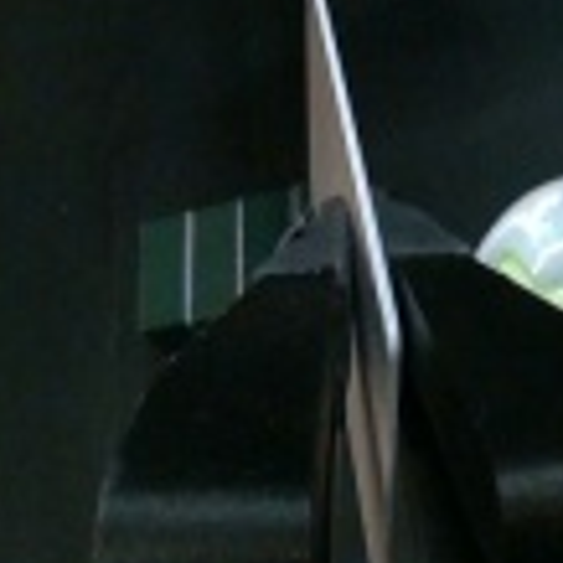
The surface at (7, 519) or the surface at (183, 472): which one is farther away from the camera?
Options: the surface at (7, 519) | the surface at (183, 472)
the surface at (7, 519)
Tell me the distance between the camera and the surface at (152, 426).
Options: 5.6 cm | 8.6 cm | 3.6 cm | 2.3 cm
8.6 cm
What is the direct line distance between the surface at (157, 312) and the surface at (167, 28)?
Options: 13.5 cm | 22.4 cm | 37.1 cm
13.5 cm
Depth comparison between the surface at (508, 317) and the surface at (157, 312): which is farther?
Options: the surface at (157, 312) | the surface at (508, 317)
the surface at (157, 312)
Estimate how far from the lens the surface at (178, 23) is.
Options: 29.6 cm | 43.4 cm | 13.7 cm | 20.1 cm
43.4 cm
